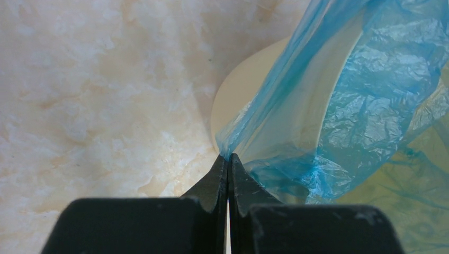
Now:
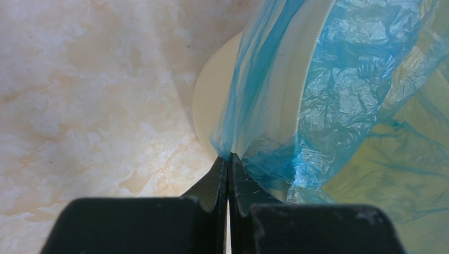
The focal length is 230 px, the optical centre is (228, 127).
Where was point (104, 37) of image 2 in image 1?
[132, 51]
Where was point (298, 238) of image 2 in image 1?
on the gripper
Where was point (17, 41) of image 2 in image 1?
[57, 53]
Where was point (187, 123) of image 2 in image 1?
[205, 133]
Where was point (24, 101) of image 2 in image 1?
[58, 108]
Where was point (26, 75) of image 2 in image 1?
[61, 84]
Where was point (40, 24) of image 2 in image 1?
[77, 38]
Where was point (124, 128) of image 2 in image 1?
[145, 136]
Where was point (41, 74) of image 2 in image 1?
[74, 84]
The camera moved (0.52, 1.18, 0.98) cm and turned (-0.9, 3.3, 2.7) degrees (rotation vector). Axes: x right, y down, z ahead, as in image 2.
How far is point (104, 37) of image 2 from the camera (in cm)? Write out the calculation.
Match in image 1: (132, 51)
Lens distortion: small
With the camera's turn undone = (132, 51) rotated by (0.9, -3.3, -2.7) degrees = (112, 50)
Shift in y = 50 − 37 = 13 px
Pixels from centre = 50 − 127 = -77 px
Depth = (focal length × move down − pixels from centre × move ahead) / shift = (230 × 1.18 − (-77) × 0.98) / 13 = (271.4 − (-75.46)) / 13 = 346.86 / 13 = 26.7 cm
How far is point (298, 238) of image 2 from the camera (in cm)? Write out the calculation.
Match in image 1: it moves with the camera, so can't triangulate
Estimated depth ≈ 3.0 cm
